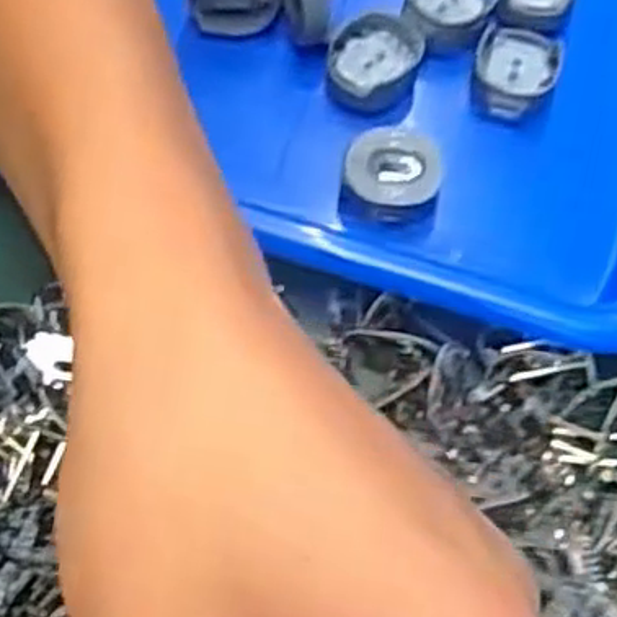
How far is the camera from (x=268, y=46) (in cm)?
33.0

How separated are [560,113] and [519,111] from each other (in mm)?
148

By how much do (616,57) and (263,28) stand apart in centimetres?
17.6

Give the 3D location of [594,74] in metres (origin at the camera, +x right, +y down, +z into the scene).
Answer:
(0.120, -0.098, 0.441)

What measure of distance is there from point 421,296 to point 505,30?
102 millimetres

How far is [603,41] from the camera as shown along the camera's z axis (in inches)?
17.08

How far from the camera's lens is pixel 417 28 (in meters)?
0.32

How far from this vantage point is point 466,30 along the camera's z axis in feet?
1.06

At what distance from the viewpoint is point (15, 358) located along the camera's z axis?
280 mm

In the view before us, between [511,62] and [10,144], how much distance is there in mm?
169

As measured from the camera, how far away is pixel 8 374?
28.0 centimetres

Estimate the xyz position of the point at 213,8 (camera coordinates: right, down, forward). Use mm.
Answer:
(-31, -95, 331)

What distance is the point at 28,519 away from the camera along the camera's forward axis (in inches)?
9.49

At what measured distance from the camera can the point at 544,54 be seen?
32.3cm

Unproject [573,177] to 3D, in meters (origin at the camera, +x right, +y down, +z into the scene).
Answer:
(0.116, -0.057, 0.458)

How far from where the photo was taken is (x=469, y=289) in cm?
27.3
